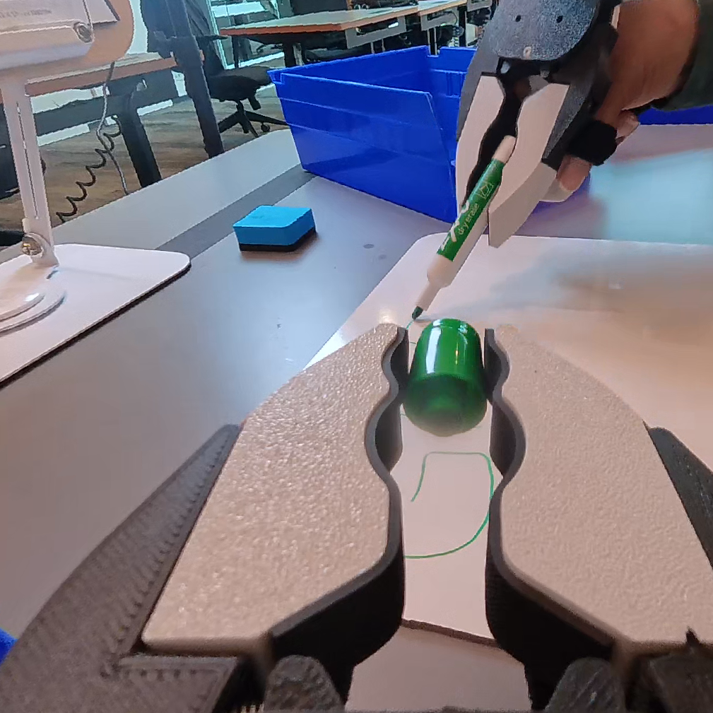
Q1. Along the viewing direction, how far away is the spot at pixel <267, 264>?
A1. 45.4 cm.

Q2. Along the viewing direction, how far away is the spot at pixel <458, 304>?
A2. 35.5 cm.

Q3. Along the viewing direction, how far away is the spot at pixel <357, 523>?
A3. 7.8 cm.

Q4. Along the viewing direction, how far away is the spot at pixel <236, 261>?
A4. 47.1 cm.

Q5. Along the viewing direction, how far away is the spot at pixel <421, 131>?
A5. 44.5 cm.

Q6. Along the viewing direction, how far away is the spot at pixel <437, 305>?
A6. 35.6 cm.

